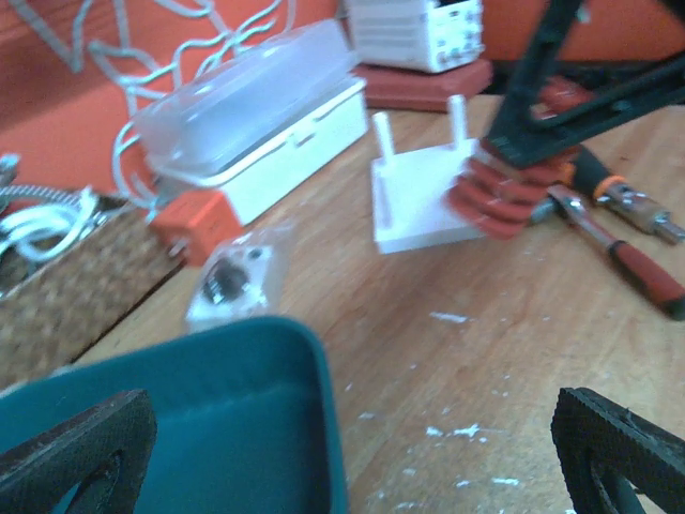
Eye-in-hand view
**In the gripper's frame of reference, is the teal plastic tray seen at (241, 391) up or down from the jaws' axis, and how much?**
13.8 centimeters down.

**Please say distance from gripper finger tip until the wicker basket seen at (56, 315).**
Approx. 35.4 centimeters.

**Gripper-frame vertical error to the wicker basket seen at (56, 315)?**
11.9 centimeters down.

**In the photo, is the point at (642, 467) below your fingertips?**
Yes.

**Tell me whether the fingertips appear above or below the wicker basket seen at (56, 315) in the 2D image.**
Below.

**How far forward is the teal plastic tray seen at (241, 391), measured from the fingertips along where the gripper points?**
Approx. 15.4 centimeters.

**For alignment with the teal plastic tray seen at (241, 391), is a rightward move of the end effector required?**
No.

